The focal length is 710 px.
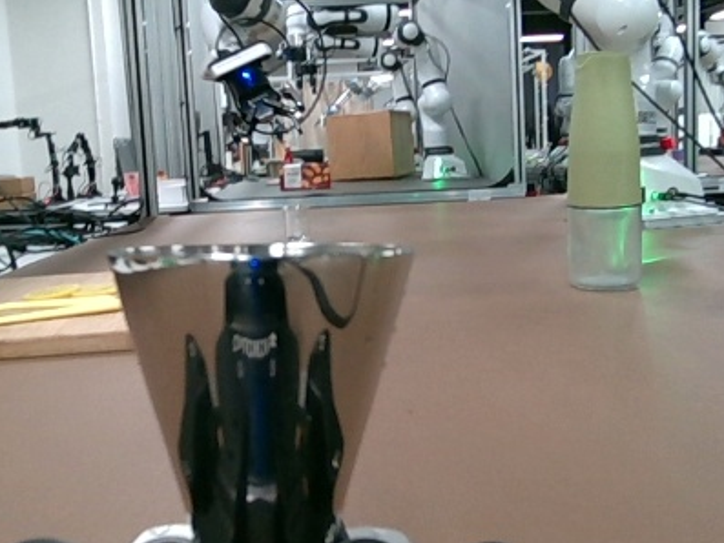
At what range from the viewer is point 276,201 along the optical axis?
2545mm

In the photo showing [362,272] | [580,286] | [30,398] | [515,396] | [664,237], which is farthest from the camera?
[664,237]

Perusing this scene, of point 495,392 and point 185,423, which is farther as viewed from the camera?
point 495,392

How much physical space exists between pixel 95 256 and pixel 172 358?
1143 millimetres

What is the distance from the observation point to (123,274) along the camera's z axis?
10.6 centimetres

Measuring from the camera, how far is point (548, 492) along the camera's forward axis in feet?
1.033

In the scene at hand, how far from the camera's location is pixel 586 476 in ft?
1.080

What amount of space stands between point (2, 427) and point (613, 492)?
1.104 feet

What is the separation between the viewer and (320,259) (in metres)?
0.105

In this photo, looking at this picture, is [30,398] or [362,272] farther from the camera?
[30,398]

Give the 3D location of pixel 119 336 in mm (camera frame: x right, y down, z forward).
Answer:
(-197, 52, 565)

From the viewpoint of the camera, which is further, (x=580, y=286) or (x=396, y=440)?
(x=580, y=286)

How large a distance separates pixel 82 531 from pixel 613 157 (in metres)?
0.579

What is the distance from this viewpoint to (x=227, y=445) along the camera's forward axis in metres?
0.110

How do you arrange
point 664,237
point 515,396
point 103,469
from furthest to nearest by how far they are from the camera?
point 664,237, point 515,396, point 103,469

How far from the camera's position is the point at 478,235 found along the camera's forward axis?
1.169 m

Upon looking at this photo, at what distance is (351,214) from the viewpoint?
173.3 cm

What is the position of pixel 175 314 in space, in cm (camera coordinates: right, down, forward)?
(-2.8, 0.6, 10.5)

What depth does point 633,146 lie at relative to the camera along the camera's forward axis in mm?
695

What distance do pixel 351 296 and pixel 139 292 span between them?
0.032 meters

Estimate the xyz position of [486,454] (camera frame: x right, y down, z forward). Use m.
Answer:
(0.061, 0.090, 0.357)

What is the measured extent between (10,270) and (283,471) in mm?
1095

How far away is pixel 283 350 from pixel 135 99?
1.858m
